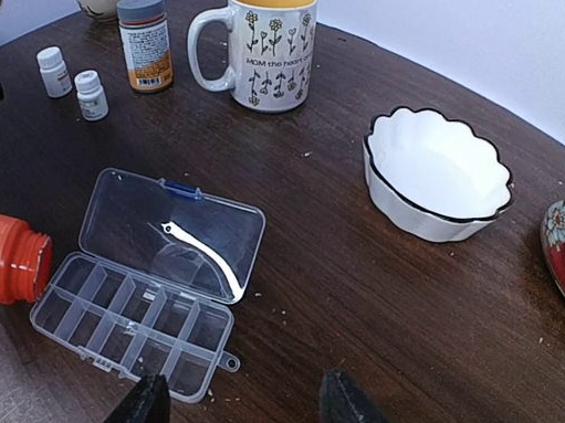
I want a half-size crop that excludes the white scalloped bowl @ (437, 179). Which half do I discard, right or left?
right
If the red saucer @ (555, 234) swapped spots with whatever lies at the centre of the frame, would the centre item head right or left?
right
